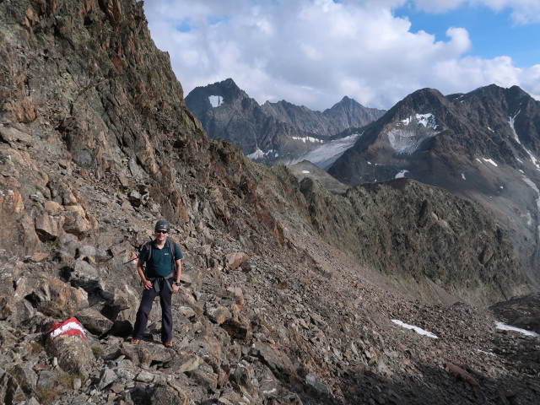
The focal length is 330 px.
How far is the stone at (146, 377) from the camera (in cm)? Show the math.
Edge pixels: (137, 374), (153, 380)
Real size ≈ 31.5 cm
Apparent size = √((153 - 137)² + (380 - 374)²) = 17 px
Depth = focal length · real size / apparent size = 330 · 31.5 / 17 = 611.5 cm
